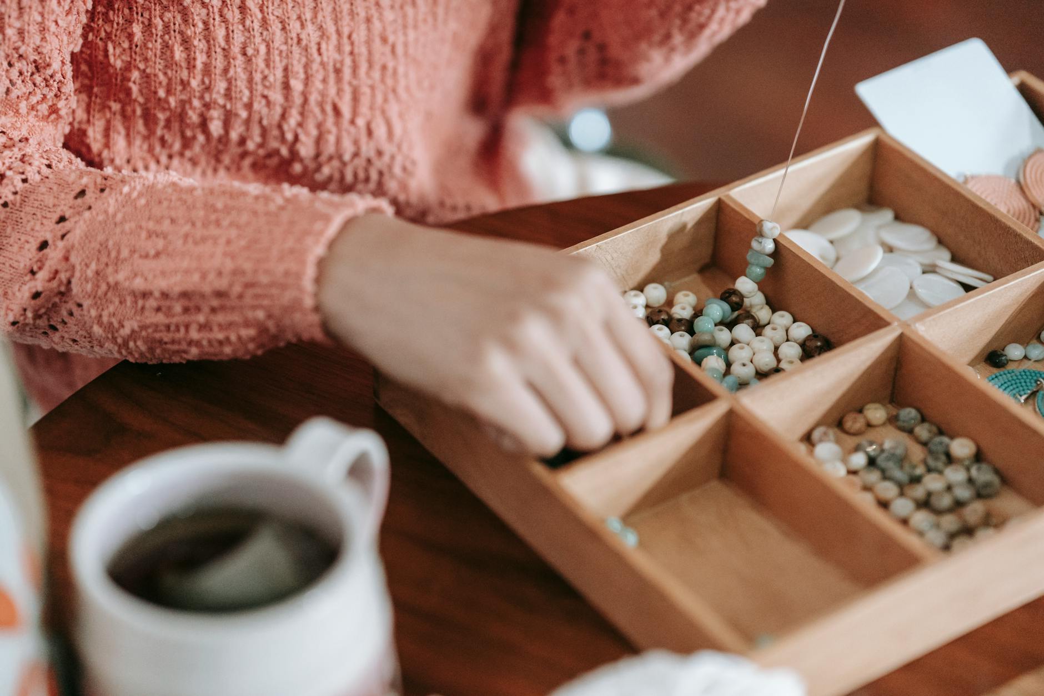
Tell me how far into the scene the rim of mug seen at [207, 464] sits, measured from the camera. Approx. 15 in.
Tell me how far into the scene the point at [432, 376] sits, measured from the camera. Approx. 18 in.
Tell me how far into the scene the point at [667, 520] sits, measured from the camera. Approx. 20 in.
Tell me how far into the scene the point at [1004, 494] sits, measured from the camera. Approx. 21 in.
Tell me how far into the scene the point at [503, 519] sits, measured from the camera. Approx. 20 in.
Distance of the point at [432, 376] relative to the rim of mug seen at [207, 464]? Approx. 4 in.
Measure the straight-line distance from the point at [503, 519] to the point at [667, 520]. Approx. 2 in.
